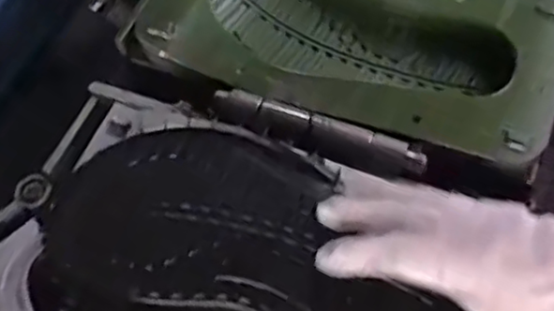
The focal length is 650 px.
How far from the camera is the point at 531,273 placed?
1.036 ft

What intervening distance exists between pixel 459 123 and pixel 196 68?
0.202 m

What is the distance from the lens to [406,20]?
53.3 centimetres

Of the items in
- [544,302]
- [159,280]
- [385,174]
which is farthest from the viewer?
[385,174]

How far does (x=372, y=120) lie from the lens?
0.468 metres

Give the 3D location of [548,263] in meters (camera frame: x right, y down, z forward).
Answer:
(0.135, 0.054, 0.319)

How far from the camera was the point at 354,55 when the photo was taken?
52.7 cm

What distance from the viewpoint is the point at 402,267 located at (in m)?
0.340

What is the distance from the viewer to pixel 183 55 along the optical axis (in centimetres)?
50.0

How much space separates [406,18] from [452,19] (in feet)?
0.131

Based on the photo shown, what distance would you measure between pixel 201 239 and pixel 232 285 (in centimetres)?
3.5

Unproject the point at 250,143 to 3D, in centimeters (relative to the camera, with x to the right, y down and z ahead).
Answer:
(-1.7, -0.8, 43.0)

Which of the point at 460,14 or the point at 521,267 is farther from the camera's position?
the point at 460,14

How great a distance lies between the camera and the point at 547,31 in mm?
487

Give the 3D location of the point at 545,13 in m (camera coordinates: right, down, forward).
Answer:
(0.212, -0.112, 0.496)

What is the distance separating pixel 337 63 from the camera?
52.7cm

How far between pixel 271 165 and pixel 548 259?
17.8cm

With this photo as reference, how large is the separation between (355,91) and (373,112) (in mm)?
23

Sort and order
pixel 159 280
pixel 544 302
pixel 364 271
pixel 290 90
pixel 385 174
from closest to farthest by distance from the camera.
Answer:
pixel 544 302, pixel 364 271, pixel 159 280, pixel 385 174, pixel 290 90

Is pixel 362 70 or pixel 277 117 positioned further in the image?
pixel 362 70

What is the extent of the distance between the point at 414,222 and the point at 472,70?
0.209 metres

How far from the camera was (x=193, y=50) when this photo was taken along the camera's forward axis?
50.1 cm
